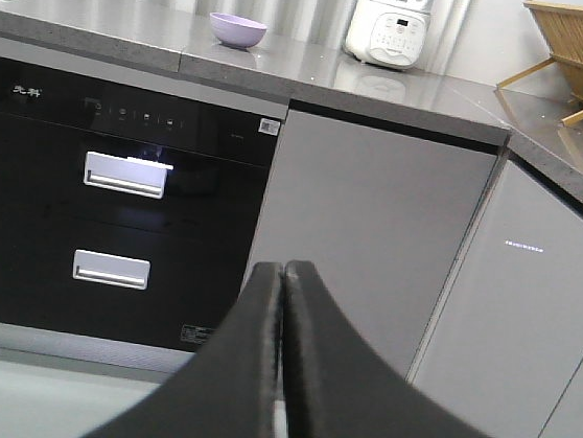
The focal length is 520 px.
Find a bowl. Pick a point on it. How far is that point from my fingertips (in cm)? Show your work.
Where the fingertips would meet: pixel (286, 302), depth ≈ 12.0 cm
Bowl: pixel (236, 30), depth ≈ 115.7 cm
Forward = object depth - fingertip depth = 115.7 - 12.0 = 103.7 cm
Right of the fingertips ≈ -11.1 cm
Down from the fingertips ≈ -34.7 cm
Total distance = sqrt(forward^2 + right^2 + down^2) = sqrt(103.7^2 + (-11.1)^2 + (-34.7)^2) = 109.9 cm
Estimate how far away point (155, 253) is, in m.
1.197
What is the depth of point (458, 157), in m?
1.126
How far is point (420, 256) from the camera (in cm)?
122.5
